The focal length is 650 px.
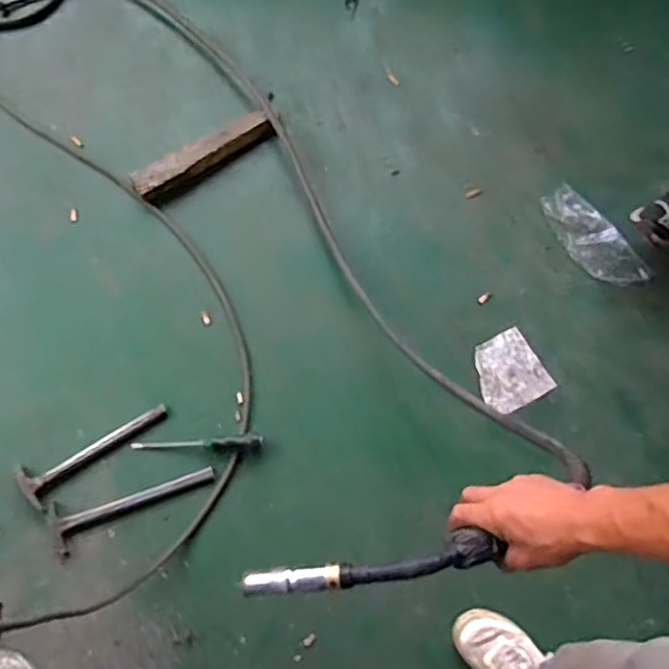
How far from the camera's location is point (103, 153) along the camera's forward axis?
60.66 inches

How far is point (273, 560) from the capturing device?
1265 millimetres

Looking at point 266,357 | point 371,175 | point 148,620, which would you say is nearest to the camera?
point 148,620

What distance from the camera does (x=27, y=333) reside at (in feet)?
4.436

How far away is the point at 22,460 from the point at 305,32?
124.5cm

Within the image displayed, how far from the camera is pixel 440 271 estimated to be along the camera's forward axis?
4.718ft

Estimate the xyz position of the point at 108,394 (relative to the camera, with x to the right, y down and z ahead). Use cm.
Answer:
(-47.1, 12.5, 134.7)

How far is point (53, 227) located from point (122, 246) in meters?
0.178

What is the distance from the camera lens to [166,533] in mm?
1262

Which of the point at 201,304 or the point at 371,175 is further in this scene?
the point at 371,175

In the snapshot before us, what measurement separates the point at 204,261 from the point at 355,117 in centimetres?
54.8

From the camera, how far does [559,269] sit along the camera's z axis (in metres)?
1.515

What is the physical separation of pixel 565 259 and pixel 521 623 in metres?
0.806

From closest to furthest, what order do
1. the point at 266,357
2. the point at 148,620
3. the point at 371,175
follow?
the point at 148,620
the point at 266,357
the point at 371,175

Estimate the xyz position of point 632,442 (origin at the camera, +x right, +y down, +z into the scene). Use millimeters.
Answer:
(619, 224, 1348)

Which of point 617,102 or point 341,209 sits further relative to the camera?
point 617,102

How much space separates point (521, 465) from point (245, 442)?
54.2 centimetres

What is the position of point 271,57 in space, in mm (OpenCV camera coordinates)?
(-161, -710, 1658)

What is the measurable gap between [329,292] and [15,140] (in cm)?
85.5

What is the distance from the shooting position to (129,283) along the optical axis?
1402 mm

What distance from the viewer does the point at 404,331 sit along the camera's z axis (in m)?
1.326

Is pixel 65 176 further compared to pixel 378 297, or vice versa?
pixel 65 176

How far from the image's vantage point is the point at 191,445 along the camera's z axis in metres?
1.309
